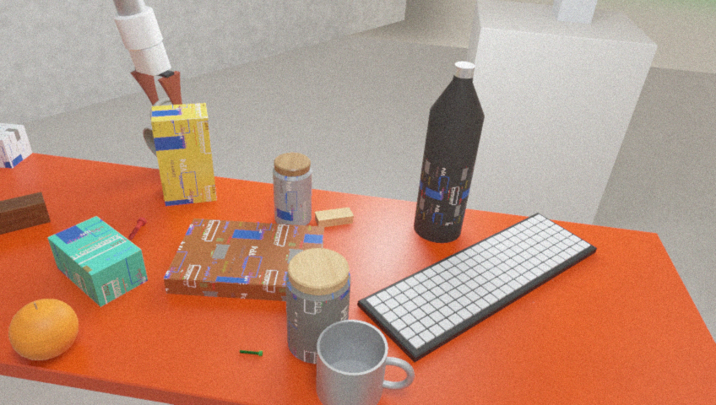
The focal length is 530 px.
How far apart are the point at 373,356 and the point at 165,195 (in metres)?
0.520

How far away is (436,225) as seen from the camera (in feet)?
3.063

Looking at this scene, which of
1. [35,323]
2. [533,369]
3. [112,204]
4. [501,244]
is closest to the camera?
[35,323]

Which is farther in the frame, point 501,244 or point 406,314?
point 501,244

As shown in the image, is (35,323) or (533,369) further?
(533,369)

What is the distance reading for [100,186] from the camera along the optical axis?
41.11 inches

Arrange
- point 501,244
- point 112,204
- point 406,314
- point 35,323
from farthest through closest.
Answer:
point 112,204, point 501,244, point 406,314, point 35,323

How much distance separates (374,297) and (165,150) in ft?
1.481

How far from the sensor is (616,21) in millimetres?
2247

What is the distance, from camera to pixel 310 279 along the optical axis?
2.128 ft

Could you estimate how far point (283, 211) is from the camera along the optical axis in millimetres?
938

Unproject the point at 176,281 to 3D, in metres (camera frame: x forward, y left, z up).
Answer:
(0.795, 0.269, -0.117)

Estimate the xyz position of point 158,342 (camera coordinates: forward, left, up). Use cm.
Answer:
(73.2, 27.3, -19.1)

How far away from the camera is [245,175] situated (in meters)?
2.908

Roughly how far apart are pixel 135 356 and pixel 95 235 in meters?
0.215

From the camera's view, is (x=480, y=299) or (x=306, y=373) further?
(x=480, y=299)

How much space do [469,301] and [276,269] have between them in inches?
11.71

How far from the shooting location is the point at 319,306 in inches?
25.67

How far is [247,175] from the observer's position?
9.569ft

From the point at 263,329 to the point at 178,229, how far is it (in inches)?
11.33

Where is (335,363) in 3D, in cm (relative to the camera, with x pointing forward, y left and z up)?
(71.5, 3.0, -21.5)

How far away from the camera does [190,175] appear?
0.979m

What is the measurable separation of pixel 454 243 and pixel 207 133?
0.480 metres
